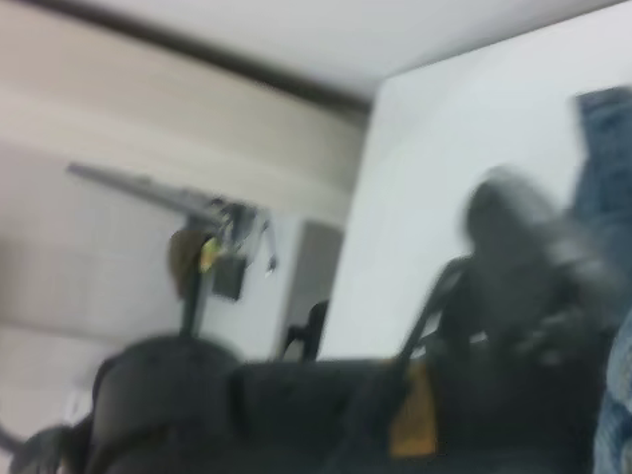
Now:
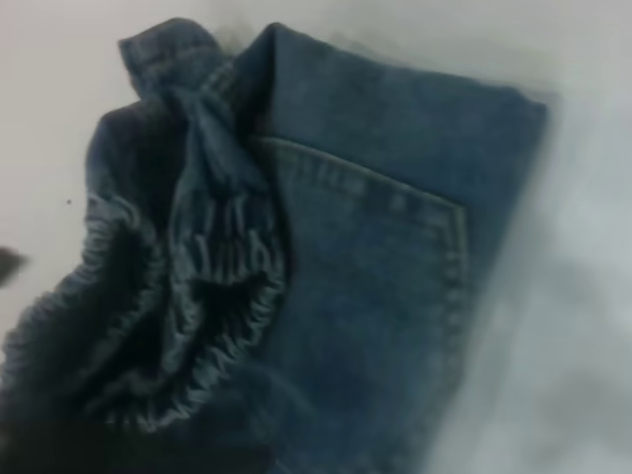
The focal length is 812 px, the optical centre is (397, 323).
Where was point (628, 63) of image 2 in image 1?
out of view
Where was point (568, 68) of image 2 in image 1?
out of view
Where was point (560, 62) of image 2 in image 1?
out of view
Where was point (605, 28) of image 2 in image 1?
out of view
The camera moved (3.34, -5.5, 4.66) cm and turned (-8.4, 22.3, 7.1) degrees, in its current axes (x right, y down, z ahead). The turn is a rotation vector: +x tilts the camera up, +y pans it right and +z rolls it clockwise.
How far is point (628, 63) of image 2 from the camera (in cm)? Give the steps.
In image 1: out of view, so can't triangulate
Depth ≈ 24.9 cm
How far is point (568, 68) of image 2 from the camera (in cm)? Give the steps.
In image 1: out of view, so can't triangulate
Depth ≈ 26.4 cm
